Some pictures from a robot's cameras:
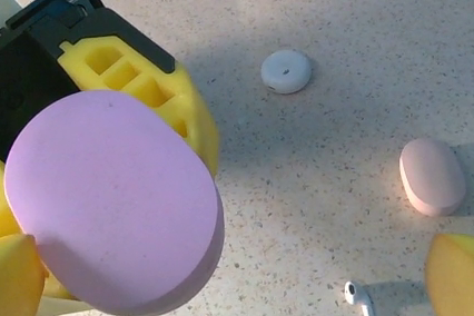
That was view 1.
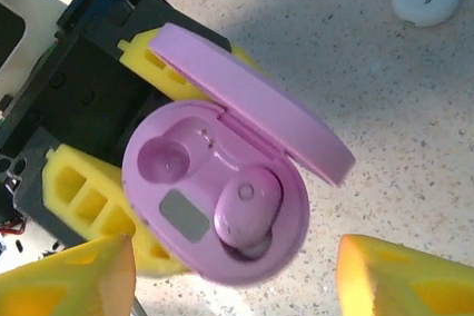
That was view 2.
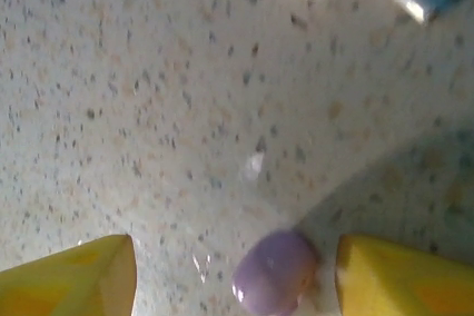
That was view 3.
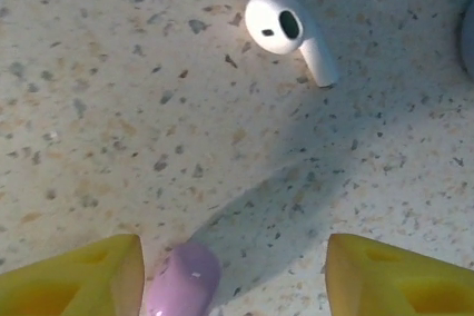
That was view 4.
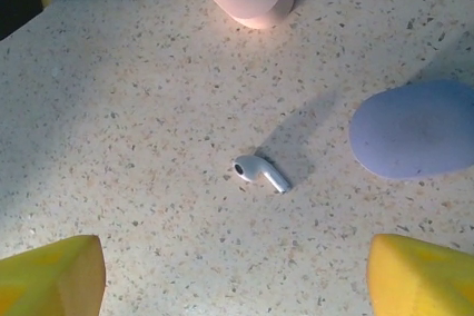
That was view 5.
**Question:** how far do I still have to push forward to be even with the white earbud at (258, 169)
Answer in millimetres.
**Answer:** 126 mm

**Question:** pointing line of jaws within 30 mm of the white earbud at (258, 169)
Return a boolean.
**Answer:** false

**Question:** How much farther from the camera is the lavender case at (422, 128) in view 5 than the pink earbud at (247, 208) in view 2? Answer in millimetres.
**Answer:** 72 mm

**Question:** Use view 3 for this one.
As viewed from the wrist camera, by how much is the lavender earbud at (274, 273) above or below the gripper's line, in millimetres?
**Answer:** 5 mm down

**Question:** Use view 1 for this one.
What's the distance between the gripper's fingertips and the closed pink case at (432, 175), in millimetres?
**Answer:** 274 mm

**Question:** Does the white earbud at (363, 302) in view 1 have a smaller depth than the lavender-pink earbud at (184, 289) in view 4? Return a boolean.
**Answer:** false

